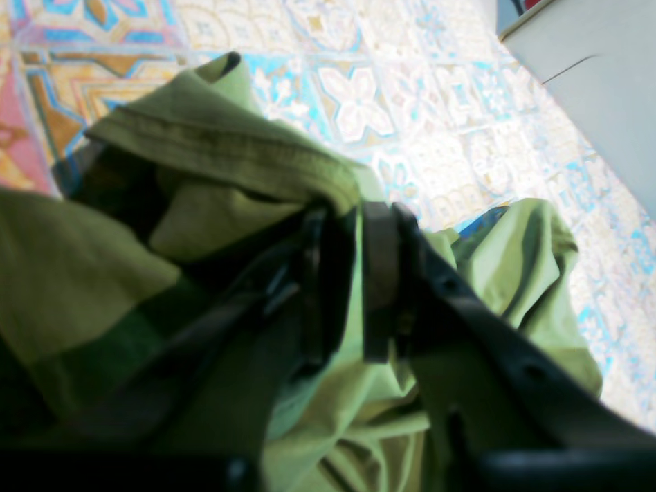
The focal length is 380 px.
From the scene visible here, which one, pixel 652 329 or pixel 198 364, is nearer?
pixel 198 364

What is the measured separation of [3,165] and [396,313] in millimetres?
194

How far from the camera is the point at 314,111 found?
0.30 m

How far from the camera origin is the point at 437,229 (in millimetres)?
341

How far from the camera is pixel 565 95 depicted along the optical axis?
1.909 ft

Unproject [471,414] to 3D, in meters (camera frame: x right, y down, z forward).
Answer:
(0.026, 0.031, 0.066)

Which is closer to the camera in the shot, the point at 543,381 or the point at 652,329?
the point at 543,381

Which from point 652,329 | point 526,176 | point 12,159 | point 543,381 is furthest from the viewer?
point 652,329

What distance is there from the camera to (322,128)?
29.8 centimetres

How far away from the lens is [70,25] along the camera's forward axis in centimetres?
21.8

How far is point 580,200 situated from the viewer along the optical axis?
21.96 inches

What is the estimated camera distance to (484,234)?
0.38 metres

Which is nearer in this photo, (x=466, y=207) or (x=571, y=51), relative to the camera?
(x=466, y=207)

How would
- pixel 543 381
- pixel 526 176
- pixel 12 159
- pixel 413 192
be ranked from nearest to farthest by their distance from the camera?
pixel 543 381 < pixel 12 159 < pixel 413 192 < pixel 526 176

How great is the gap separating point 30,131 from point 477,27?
545 mm

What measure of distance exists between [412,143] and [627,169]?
22.76 inches

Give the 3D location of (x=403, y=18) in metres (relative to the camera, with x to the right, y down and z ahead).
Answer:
(0.085, -0.254, 0.415)

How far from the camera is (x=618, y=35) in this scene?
1.602ft

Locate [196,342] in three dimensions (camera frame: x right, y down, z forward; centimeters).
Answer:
(-2.4, 1.8, 7.0)

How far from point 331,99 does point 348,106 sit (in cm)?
1.8

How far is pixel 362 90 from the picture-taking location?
1.112 ft

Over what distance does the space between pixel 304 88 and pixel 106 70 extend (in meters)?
0.13

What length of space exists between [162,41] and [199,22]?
36 millimetres
